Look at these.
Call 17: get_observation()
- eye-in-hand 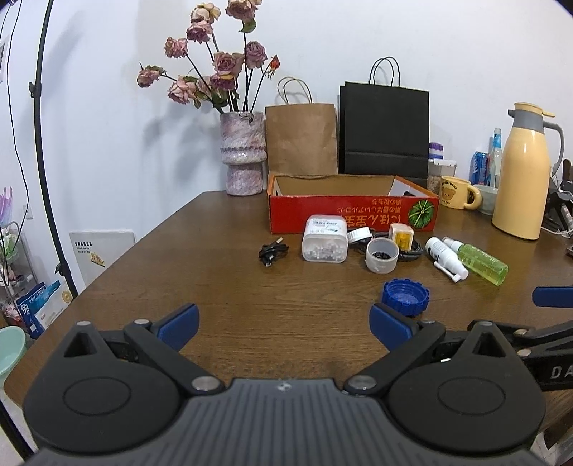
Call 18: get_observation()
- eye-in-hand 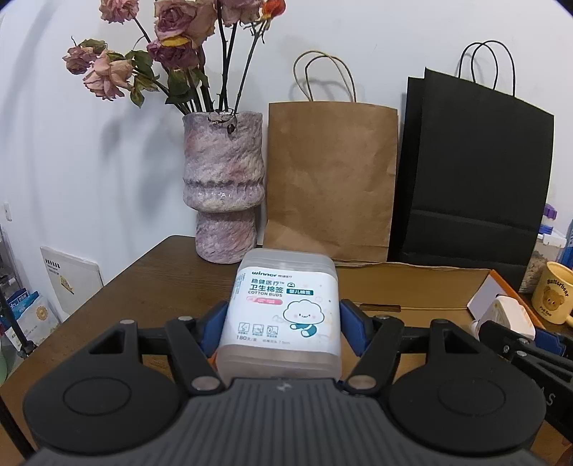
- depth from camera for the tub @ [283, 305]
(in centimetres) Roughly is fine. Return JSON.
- {"result_cm": 12}
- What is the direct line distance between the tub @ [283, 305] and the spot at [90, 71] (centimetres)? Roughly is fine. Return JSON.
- {"result_cm": 39}
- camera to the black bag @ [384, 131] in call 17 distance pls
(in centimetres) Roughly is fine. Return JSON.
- {"result_cm": 68}
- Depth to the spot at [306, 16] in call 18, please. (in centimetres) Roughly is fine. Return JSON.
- {"result_cm": 35}
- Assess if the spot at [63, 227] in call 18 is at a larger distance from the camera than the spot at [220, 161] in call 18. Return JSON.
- {"result": true}
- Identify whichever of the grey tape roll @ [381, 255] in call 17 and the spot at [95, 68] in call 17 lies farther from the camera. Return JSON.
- {"result": "spot at [95, 68] in call 17"}
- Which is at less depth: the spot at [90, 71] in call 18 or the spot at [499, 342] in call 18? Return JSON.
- {"result": "spot at [499, 342] in call 18"}
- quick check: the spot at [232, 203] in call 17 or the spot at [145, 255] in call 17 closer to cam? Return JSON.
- {"result": "spot at [145, 255] in call 17"}
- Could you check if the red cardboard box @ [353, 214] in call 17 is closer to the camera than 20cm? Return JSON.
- {"result": false}
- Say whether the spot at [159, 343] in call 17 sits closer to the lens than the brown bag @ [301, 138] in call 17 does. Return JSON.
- {"result": true}
